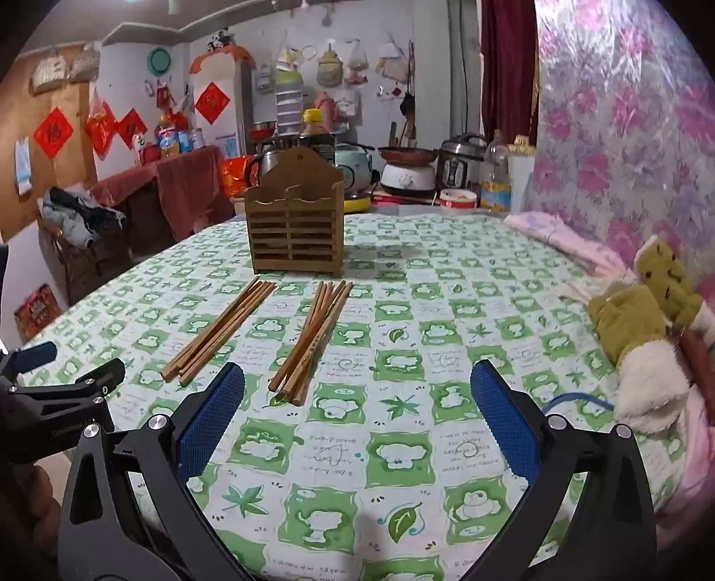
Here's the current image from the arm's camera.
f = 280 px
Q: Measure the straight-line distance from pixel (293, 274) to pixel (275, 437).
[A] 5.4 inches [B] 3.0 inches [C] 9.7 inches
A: [C] 9.7 inches
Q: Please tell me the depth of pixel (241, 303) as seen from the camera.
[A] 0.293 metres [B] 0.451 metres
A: [A] 0.293 metres
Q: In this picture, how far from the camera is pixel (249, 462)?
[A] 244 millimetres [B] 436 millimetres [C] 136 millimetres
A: [C] 136 millimetres
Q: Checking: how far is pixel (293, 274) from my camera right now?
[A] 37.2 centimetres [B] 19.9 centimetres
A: [A] 37.2 centimetres
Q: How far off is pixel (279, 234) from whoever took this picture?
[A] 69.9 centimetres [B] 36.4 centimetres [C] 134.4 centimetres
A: [B] 36.4 centimetres
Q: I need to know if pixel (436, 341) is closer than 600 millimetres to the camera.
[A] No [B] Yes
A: [B] Yes
